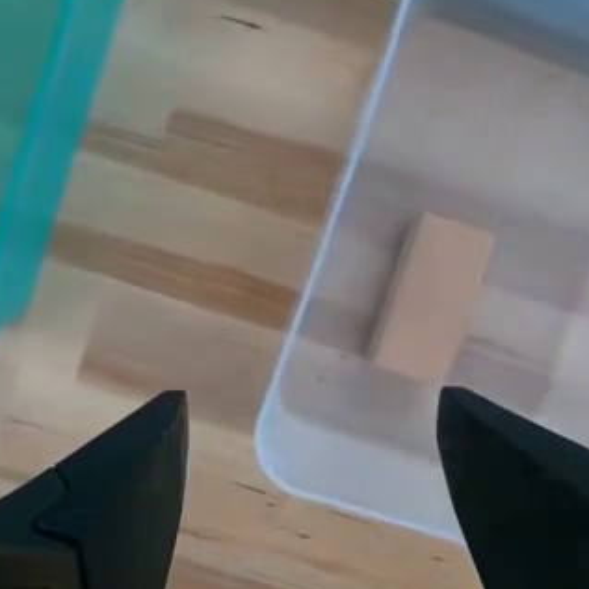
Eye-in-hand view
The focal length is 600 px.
**how long is the thing, the longer orange block**
approx. 6.1 cm

**I'd like to know the width of the longer orange block.**
approx. 3.2 cm

